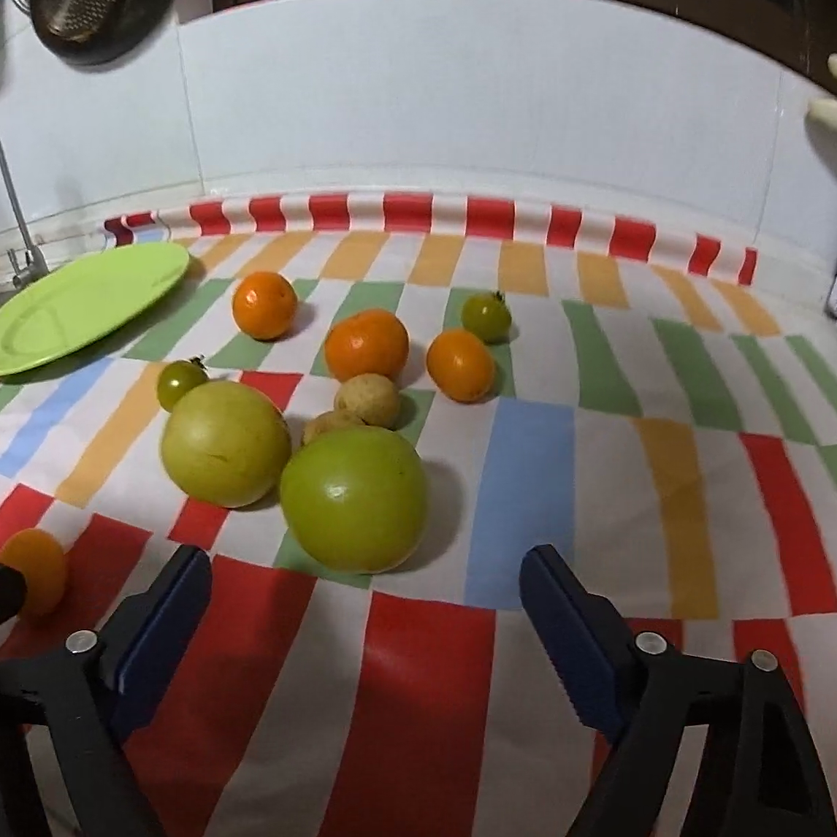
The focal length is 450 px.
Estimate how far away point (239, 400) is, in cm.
15.9
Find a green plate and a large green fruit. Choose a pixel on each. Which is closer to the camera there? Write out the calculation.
Green plate: at (85, 300), depth ≈ 34.1 cm
Large green fruit: at (227, 438), depth ≈ 15.2 cm
Depths: 15.2 < 34.1
Closer to the camera: large green fruit
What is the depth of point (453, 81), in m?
0.30
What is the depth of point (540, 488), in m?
0.17
